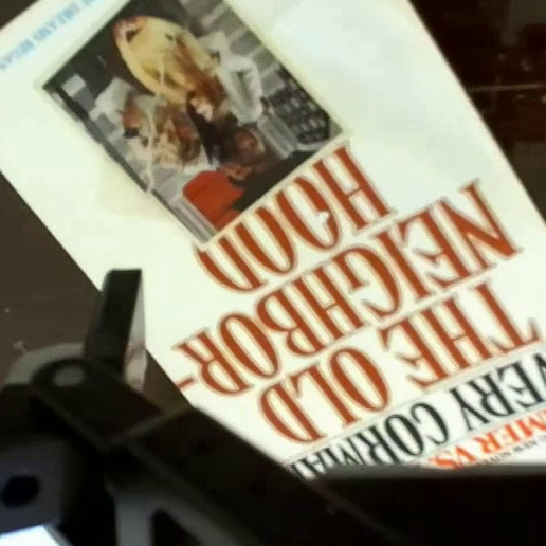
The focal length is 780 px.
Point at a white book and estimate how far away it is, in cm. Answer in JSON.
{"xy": [218, 112], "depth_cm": 18.5}
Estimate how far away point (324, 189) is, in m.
0.19
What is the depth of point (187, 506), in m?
0.08
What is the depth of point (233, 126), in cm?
18.6
